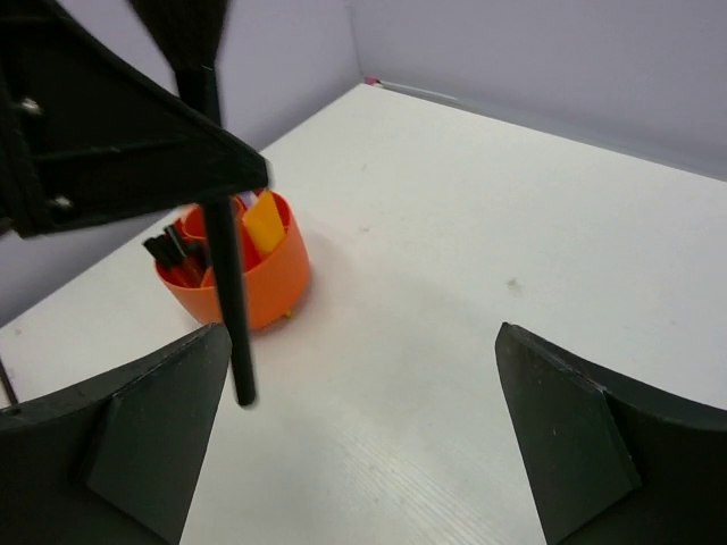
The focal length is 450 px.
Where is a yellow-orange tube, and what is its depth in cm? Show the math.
Location: (262, 221)
Edge pixels: (255, 202), (272, 252)
Size in the image = sqrt((272 - 255)^2 + (252 - 202)^2) = 53 px
True size: about 5.1 cm
Depth = focal length * true size / size in the image = 450 * 5.1 / 53 = 43.3 cm
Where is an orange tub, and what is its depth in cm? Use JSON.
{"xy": [280, 284], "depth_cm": 44.5}
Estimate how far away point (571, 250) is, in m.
0.47
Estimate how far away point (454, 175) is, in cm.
59.4
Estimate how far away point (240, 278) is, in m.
0.20
